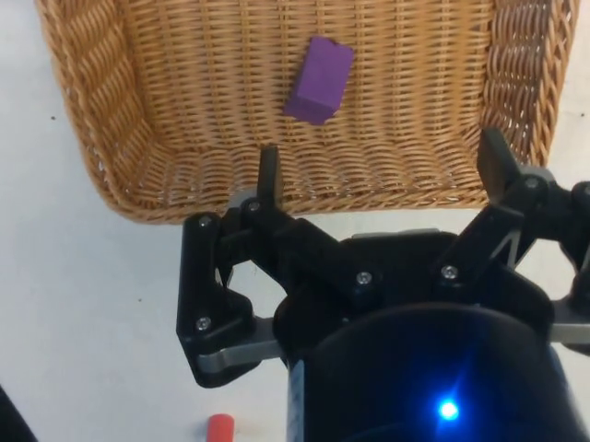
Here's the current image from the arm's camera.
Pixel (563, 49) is 0.054 meters above the table.
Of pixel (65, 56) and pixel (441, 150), pixel (65, 56) is higher.
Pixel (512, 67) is 0.026 meters above the table.
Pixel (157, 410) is 0.000 meters above the table.
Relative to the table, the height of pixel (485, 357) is 0.304 meters.
